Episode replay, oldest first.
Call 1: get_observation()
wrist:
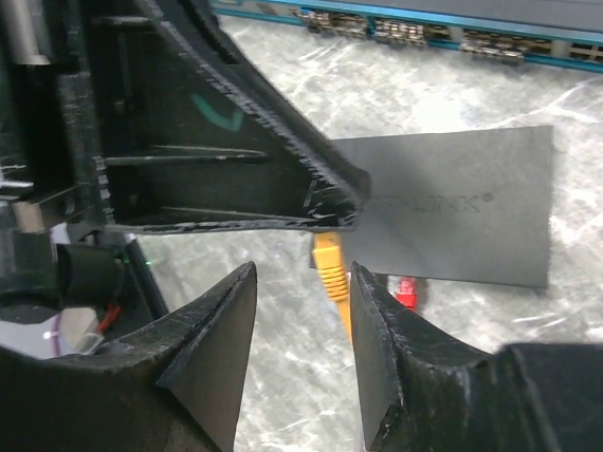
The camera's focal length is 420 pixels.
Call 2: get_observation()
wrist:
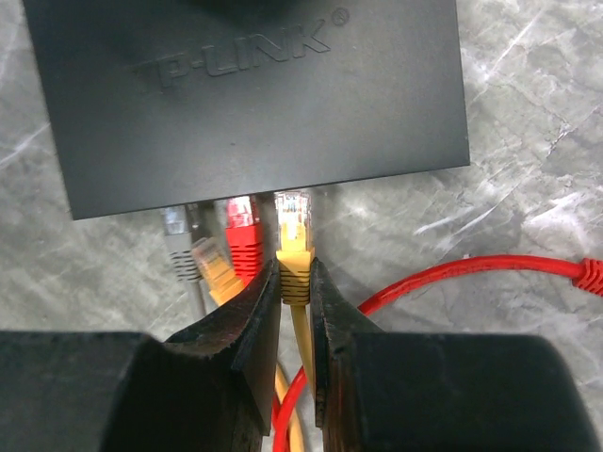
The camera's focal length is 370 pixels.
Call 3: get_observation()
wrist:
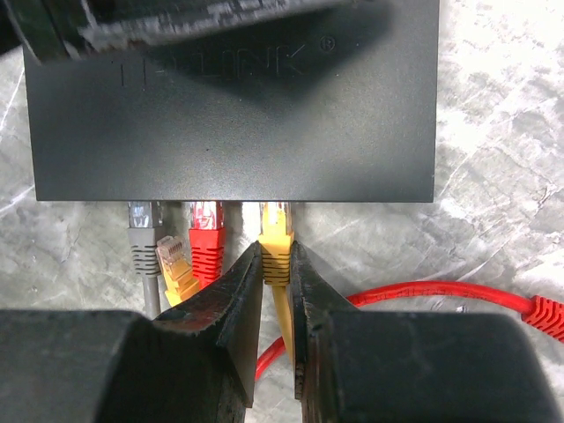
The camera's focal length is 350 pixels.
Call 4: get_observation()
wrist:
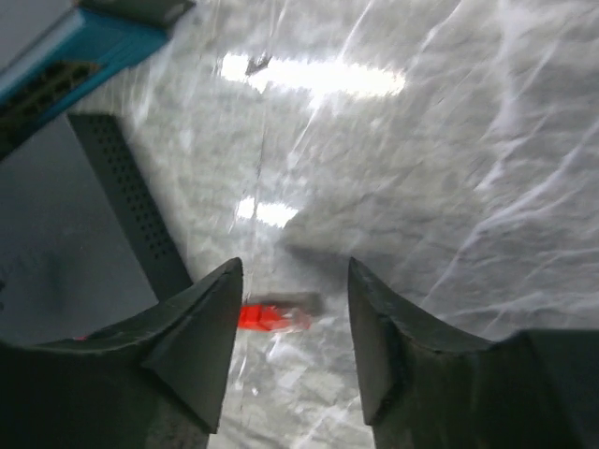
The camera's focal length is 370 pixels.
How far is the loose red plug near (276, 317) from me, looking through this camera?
It's roughly 6.8 inches from the lens.
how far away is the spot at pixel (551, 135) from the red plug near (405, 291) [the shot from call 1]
5.3 inches
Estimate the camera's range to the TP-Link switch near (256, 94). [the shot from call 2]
I'd say 5.1 inches.
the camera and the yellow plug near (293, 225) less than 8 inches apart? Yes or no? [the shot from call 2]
Yes.
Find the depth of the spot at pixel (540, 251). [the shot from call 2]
5.6 inches or so.
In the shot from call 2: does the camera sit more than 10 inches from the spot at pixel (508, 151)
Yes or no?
No.
